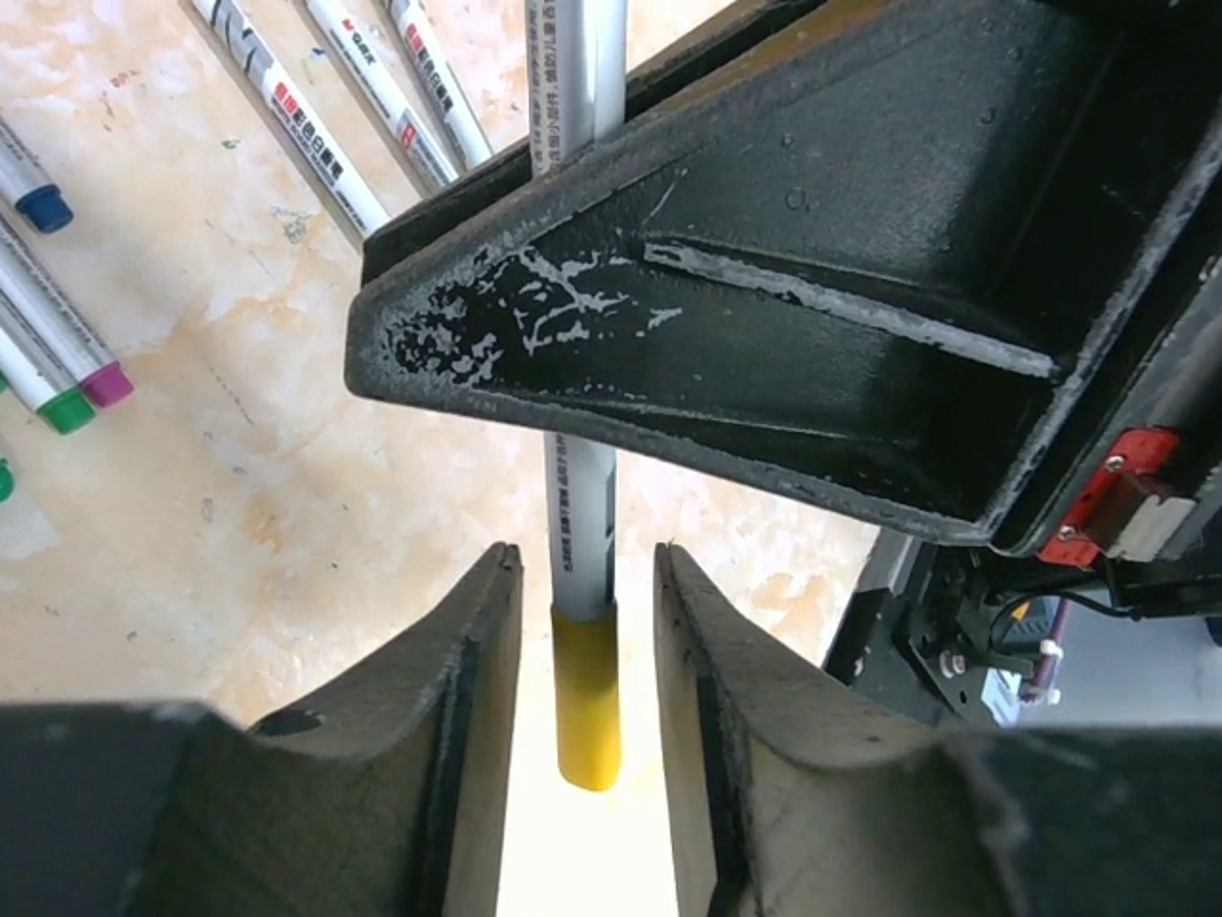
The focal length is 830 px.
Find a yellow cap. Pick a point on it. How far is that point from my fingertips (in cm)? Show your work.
Where the fingertips would meet: pixel (586, 566), depth ≈ 14.9 cm
Yellow cap: pixel (581, 640), depth ≈ 12.4 cm
Forward = object depth - fingertip depth = 12.4 - 14.9 = -2.5 cm
Right of the fingertips ≈ -0.1 cm
Down from the fingertips ≈ 0.8 cm
Distance = √(forward² + right² + down²) = √((-2.5)² + (-0.1)² + 0.8²) = 2.6 cm
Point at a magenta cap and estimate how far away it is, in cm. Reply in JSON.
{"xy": [109, 386], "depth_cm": 19.3}
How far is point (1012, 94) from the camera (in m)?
0.086
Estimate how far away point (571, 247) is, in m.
0.091
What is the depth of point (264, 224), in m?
0.235
